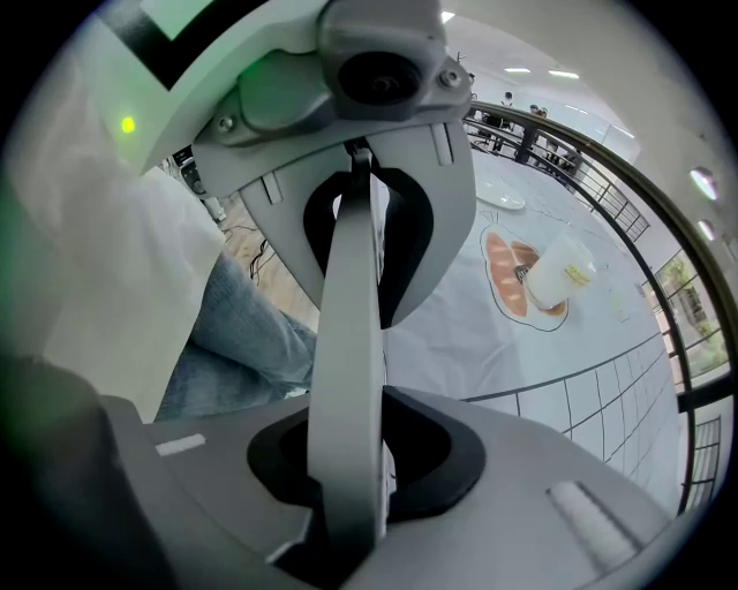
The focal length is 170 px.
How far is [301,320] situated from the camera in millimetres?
960

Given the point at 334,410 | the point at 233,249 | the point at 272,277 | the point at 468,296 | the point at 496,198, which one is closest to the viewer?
the point at 334,410

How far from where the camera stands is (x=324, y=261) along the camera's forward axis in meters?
0.083

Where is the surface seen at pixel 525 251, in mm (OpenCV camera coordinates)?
(209, -64, 183)

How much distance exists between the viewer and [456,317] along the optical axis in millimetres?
141

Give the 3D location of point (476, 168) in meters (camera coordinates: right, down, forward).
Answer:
(0.268, -0.326, 0.333)

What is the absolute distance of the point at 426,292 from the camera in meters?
0.092

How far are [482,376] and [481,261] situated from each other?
0.124 m

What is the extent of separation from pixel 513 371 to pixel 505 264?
123mm

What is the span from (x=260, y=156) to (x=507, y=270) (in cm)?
23.3

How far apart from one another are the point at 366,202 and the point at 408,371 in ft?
0.391

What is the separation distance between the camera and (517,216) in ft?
0.746

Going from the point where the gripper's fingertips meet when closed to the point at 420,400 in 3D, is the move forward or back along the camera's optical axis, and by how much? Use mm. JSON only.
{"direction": "back", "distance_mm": 24}

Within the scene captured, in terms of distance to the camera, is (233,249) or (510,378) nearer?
(510,378)

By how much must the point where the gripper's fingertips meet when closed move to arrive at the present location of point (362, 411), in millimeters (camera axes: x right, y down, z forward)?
(5, -19, -60)

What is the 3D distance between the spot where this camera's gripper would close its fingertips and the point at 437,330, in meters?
0.075

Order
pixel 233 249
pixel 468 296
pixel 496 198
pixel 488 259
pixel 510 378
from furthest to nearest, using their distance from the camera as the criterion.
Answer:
pixel 233 249 → pixel 496 198 → pixel 488 259 → pixel 468 296 → pixel 510 378

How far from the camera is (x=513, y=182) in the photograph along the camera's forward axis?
1.018 ft

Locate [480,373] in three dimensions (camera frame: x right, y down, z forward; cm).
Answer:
(8.6, 5.8, 11.6)

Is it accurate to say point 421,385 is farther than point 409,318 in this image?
No

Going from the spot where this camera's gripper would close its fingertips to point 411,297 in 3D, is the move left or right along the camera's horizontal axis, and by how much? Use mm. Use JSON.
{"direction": "right", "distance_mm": 30}

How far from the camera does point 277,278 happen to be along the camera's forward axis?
3.686 feet

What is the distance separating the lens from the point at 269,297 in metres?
1.043

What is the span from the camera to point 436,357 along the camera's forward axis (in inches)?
4.90

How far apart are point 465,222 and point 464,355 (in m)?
0.102

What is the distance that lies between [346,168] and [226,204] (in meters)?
2.919

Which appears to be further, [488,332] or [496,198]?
[496,198]
